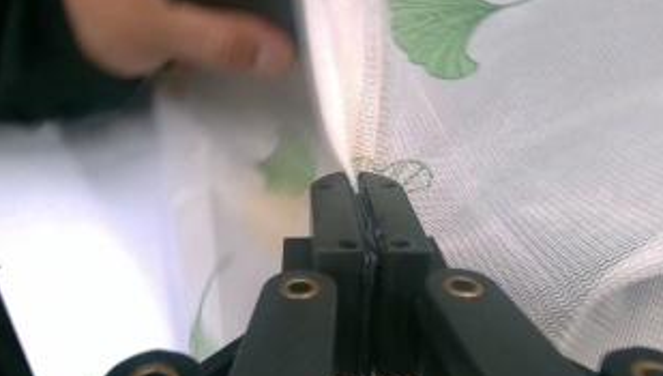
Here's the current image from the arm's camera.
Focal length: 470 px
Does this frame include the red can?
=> No
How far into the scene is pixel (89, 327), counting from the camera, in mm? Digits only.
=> 183
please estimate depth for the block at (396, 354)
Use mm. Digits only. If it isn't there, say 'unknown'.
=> unknown
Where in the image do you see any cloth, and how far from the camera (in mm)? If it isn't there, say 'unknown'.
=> (554, 87), 172 mm
